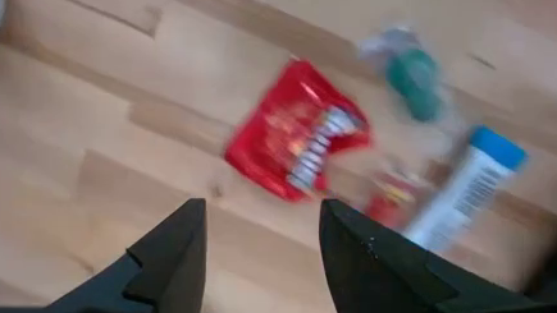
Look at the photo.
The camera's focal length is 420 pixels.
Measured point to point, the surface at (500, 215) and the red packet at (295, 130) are 13.9 cm apart.
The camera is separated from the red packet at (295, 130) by 25.3 cm.
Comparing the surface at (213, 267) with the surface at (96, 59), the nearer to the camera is the surface at (96, 59).
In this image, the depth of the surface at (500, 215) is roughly 27.3 cm.
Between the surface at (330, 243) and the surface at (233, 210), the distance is 18.6 cm.
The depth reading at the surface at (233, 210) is 27.9 cm.
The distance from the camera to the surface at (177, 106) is 25.9 cm.
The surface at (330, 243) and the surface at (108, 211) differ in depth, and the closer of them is the surface at (330, 243).
